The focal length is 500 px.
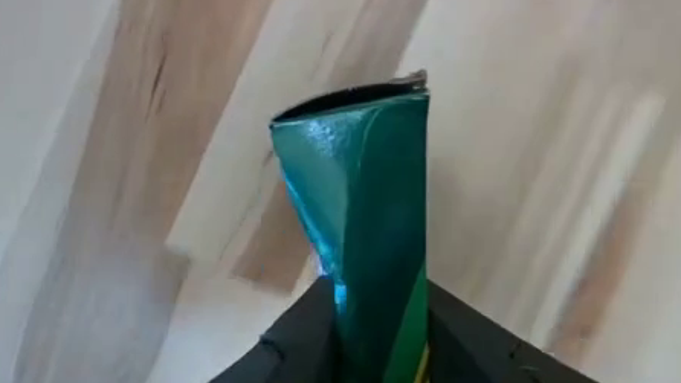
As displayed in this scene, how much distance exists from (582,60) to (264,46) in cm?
10.6

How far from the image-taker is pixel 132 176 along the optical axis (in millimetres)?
156

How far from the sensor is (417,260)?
0.080 m

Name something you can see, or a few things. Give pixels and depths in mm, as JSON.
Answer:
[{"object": "small yellow-green crayon pack", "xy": [362, 228], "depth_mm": 78}]

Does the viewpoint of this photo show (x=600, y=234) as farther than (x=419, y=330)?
Yes

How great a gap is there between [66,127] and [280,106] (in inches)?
2.63

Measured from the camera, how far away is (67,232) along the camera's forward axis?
0.155 m

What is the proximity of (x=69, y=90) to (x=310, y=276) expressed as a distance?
96mm

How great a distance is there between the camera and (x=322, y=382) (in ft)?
0.207

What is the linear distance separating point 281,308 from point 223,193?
0.042m

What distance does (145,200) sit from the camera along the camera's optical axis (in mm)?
157

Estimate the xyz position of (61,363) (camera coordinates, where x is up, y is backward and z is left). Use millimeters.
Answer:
(-56, -155, 90)

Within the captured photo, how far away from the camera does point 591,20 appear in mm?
168

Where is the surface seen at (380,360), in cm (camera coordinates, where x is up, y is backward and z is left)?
(-2.8, -8.0, -0.7)

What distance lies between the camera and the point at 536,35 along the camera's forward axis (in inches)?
6.55

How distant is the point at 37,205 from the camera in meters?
0.154
